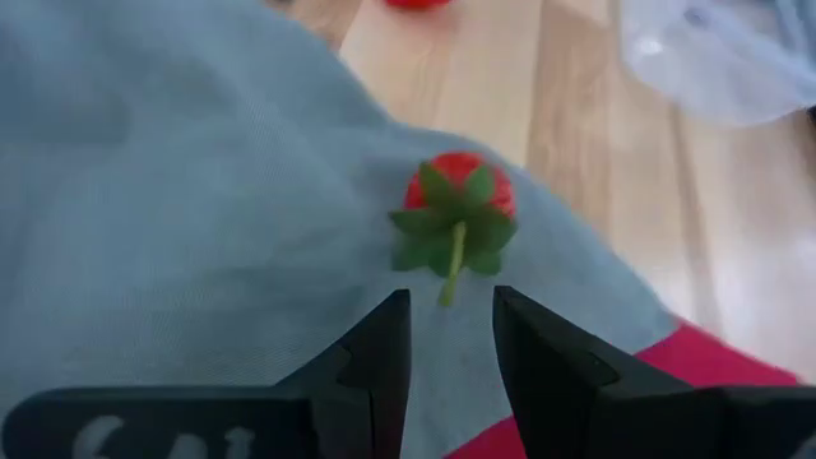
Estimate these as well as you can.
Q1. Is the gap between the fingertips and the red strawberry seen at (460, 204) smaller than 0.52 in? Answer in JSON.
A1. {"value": false}

